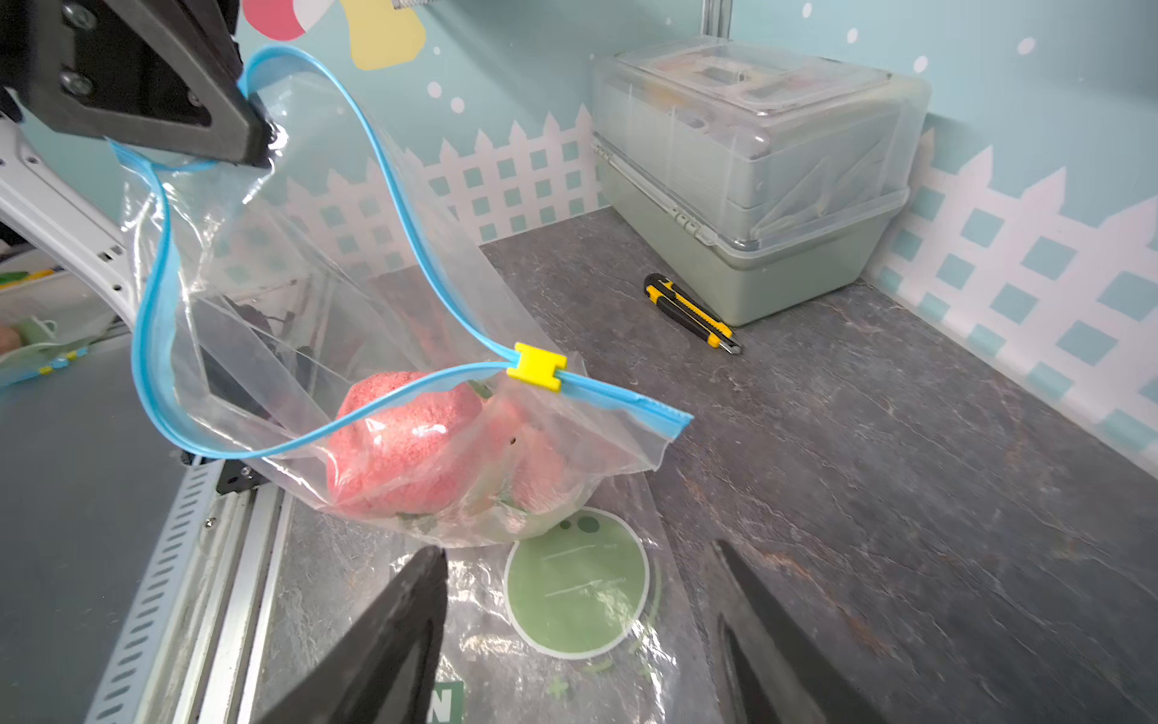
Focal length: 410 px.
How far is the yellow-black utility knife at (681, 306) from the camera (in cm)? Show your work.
True size ≈ 15.2 cm
Opposite edges: (645, 280), (740, 351)
Size in pixels = √((740 − 645)² + (351 − 280)²) = 119 px
Depth = focal length × true size ÷ size in pixels = 410 × 15.2 ÷ 119 = 52.4 cm
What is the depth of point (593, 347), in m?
0.504
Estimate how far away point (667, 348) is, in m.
0.487
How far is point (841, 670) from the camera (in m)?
0.268
